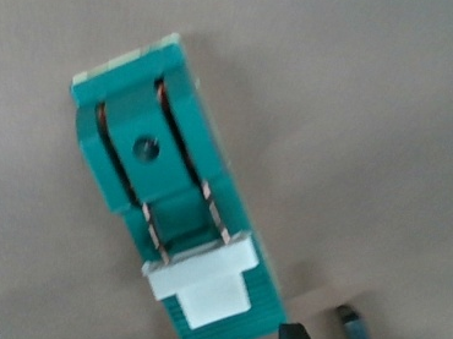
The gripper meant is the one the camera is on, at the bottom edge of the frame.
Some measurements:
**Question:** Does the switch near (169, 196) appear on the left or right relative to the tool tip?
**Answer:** right

